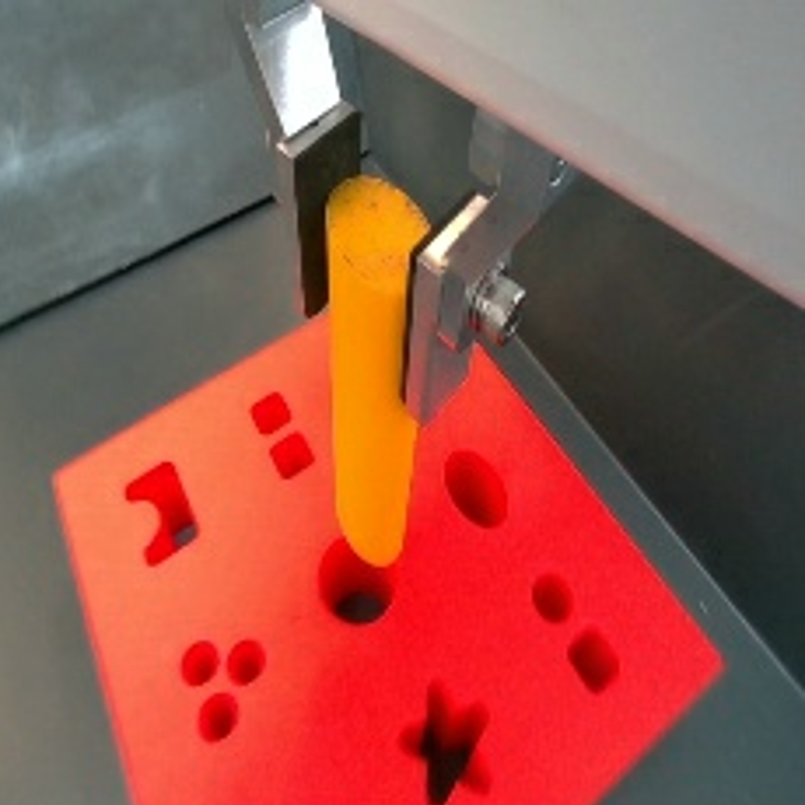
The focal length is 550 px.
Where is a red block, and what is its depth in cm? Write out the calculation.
Location: (439, 719)
Endpoints: (128, 769), (594, 497)
Span in the image = √((594 − 128)² + (769 − 497)²) = 540 px
Actual span ≈ 22.7 cm
Distance = focal length × actual span ÷ span in the image = 550 × 22.7 ÷ 540 = 23.1 cm
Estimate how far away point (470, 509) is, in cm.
29.8
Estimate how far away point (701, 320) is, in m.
0.280
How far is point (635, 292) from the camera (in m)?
0.307
